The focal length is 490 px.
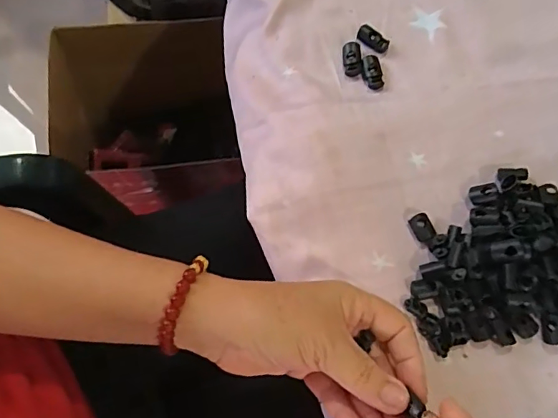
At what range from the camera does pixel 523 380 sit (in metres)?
0.337

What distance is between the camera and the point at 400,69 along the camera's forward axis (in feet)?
1.373

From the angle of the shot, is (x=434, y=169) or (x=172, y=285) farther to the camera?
(x=434, y=169)

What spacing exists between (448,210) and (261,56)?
0.206m

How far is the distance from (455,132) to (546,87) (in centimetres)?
9.2

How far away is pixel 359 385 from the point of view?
0.942 ft

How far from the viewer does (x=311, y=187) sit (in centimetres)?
36.3

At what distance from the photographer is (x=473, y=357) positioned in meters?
0.341

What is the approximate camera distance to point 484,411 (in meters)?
0.330

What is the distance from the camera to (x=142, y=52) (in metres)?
0.697

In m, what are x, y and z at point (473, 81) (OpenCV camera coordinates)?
(0.164, -0.107, 0.413)

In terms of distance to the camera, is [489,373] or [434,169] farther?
[434,169]

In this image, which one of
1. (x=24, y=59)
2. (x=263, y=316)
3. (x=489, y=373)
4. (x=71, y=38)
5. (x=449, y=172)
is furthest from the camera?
(x=24, y=59)

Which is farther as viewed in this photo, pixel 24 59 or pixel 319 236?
pixel 24 59

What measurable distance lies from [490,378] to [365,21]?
0.305 metres

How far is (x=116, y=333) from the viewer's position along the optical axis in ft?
0.990

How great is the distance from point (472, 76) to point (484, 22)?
60mm

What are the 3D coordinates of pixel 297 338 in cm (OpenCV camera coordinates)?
(1.1, 7.3, 27.7)

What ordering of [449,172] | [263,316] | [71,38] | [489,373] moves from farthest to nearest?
1. [71,38]
2. [449,172]
3. [489,373]
4. [263,316]

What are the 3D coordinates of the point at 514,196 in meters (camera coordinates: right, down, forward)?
(0.174, -0.009, 0.362)

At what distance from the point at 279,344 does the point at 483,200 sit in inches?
7.68

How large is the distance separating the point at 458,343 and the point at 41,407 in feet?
0.921

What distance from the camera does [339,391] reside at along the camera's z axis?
30.8 cm
